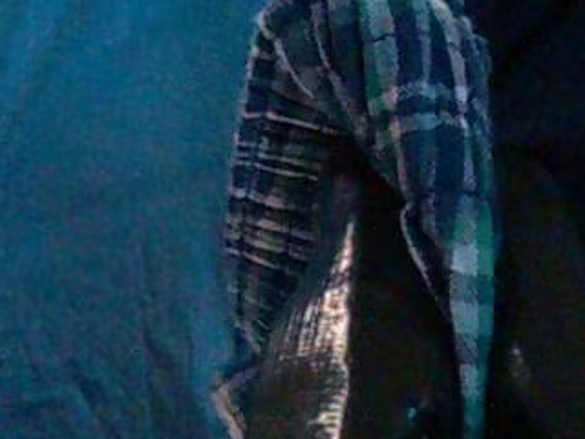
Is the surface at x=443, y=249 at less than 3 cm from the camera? no
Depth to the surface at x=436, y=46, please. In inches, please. 2.8 in, roughly.
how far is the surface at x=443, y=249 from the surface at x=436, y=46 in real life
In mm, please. That's roughly 22 mm.
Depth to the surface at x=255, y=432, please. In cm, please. Depth: 6.2 cm.
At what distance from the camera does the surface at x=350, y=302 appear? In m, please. Depth: 0.061 m.
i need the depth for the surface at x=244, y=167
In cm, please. I'd estimate 11.2 cm.
